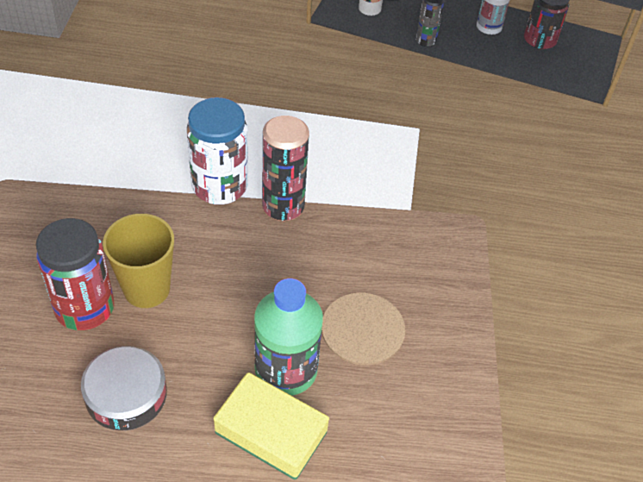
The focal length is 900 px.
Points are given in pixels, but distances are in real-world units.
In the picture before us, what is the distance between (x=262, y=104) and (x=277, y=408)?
1.35 meters

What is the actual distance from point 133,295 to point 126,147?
10.14 inches

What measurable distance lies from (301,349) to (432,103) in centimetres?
141.0

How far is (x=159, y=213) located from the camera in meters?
1.10

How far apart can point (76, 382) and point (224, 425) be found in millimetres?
176

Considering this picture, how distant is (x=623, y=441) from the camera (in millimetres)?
1657

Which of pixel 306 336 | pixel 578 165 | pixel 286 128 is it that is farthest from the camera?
pixel 578 165

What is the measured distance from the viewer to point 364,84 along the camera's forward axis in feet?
7.29

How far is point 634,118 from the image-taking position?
2199 mm

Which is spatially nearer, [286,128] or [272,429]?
[272,429]

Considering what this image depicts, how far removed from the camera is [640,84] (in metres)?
2.28

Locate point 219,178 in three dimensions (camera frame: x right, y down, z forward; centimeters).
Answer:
(-12.2, -7.4, 107.2)

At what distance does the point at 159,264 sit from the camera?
3.103ft

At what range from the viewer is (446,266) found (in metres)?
1.07

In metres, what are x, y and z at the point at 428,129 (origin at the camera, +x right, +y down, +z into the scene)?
(0.254, -0.264, 2.136)

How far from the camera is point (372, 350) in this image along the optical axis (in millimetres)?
992

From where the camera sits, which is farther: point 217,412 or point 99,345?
point 99,345

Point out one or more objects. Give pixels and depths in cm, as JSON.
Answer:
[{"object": "jar", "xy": [217, 150], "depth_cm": 103.4}, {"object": "bottle", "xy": [288, 337], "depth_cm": 87.4}, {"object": "can", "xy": [124, 388], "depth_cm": 91.1}, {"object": "sponge", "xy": [271, 425], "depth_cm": 89.6}]
